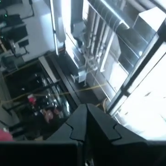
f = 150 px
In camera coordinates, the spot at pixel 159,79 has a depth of 264.0 centimetres.
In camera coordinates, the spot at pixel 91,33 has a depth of 375.8 centimetres.
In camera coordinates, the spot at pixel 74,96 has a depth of 440.6 centimetres.
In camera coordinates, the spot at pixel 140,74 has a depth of 283.3 centimetres.
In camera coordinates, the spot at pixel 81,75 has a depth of 454.6 centimetres.
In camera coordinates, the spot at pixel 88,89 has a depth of 465.0 centimetres.
